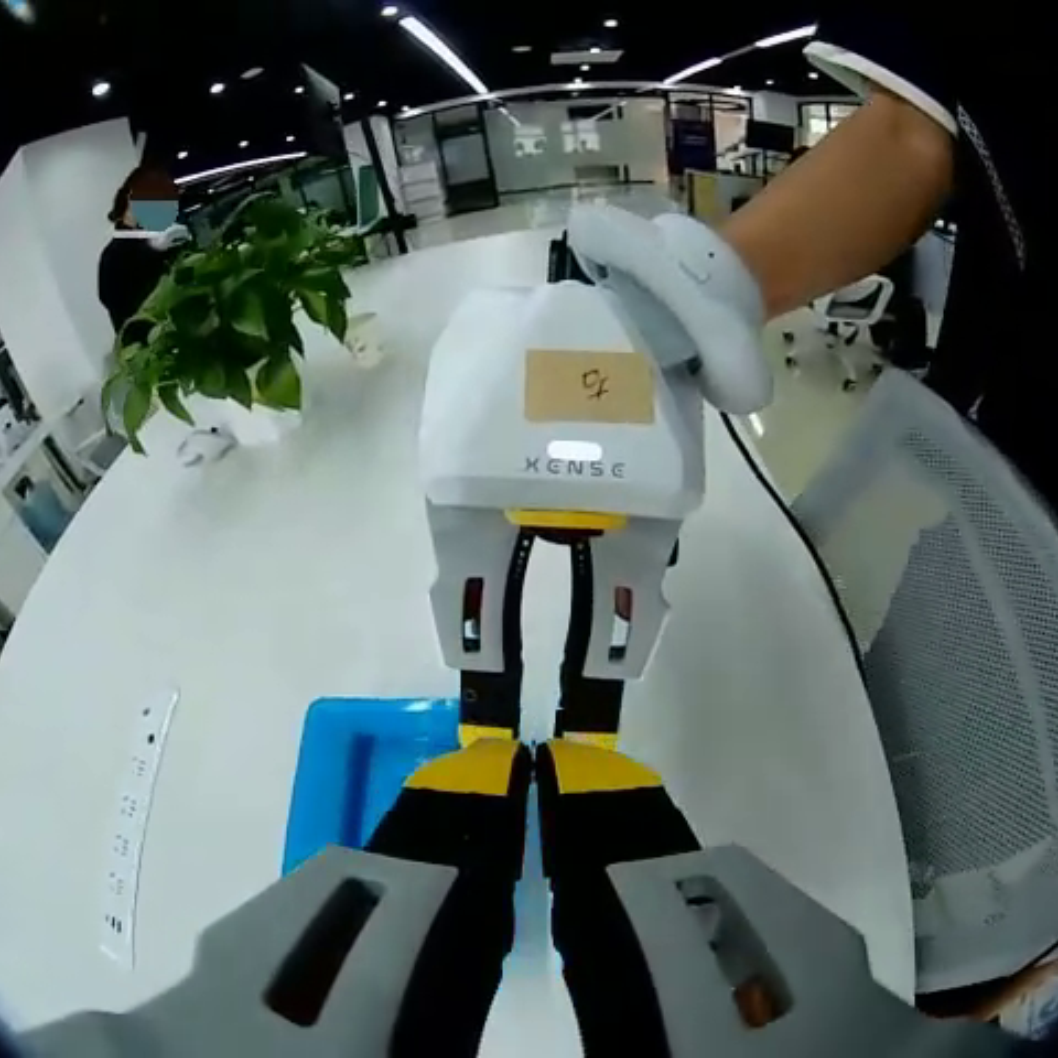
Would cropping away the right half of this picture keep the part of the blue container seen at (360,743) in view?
Yes.
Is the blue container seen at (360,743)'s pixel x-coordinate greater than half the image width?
No.
